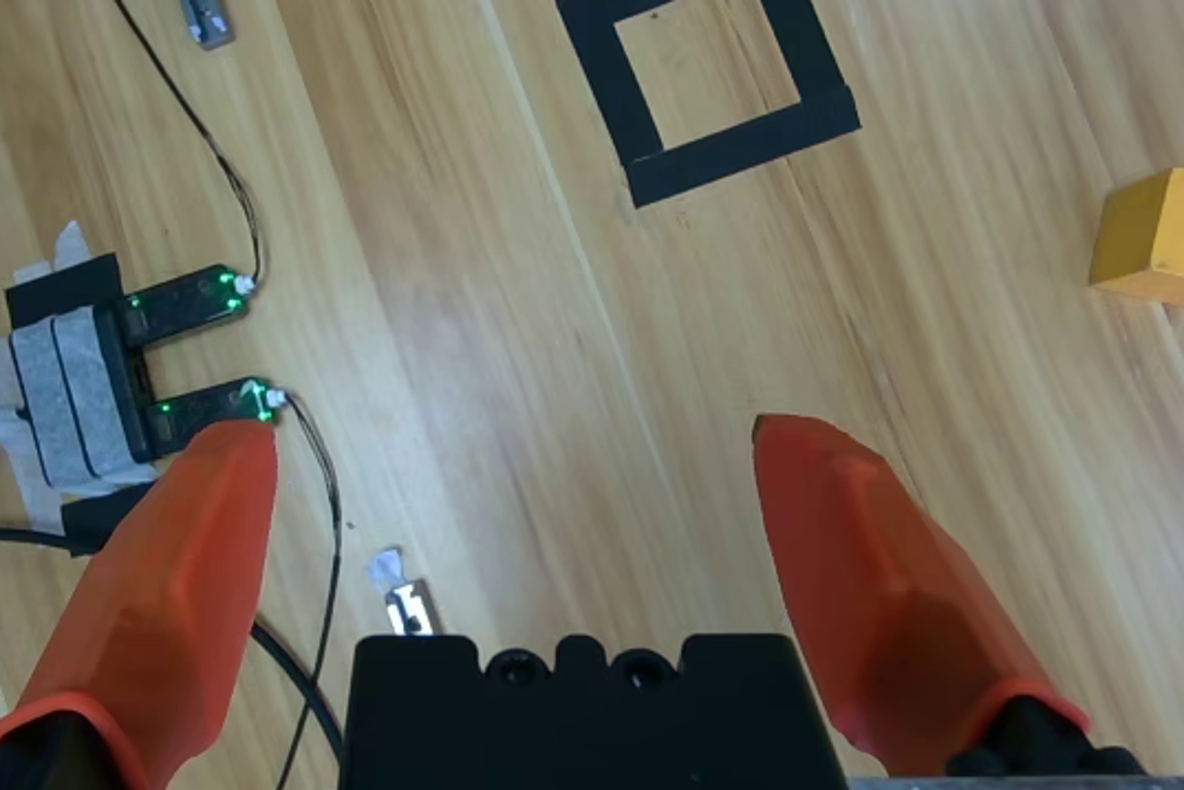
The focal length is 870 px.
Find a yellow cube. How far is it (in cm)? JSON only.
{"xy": [1141, 248], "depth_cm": 32.9}
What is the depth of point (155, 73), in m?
0.397
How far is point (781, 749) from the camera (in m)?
0.072
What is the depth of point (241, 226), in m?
0.391
